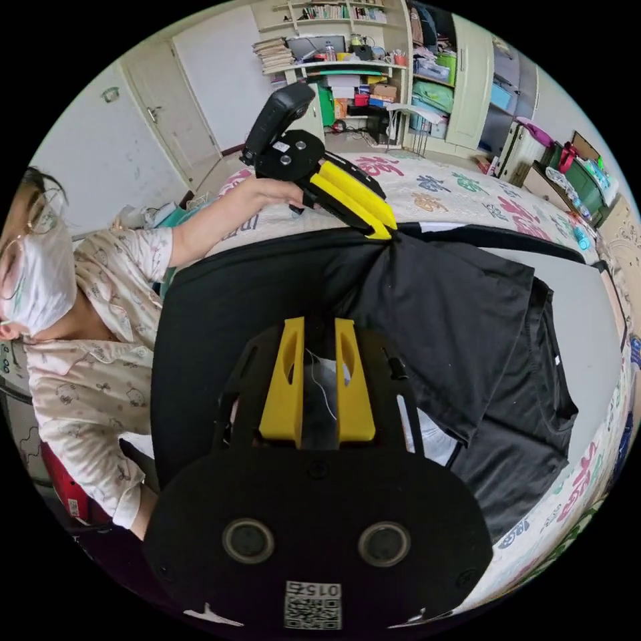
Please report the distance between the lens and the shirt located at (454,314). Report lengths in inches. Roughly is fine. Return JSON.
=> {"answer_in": 9}
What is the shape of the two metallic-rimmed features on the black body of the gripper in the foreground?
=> Round
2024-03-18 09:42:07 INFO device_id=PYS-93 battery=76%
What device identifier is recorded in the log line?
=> The device identifier recorded in the log line is PYS-93.
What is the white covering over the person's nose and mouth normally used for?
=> It is normally used to filter the air a person breathes and to limit the spread of germs.
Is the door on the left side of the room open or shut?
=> The door is shut.
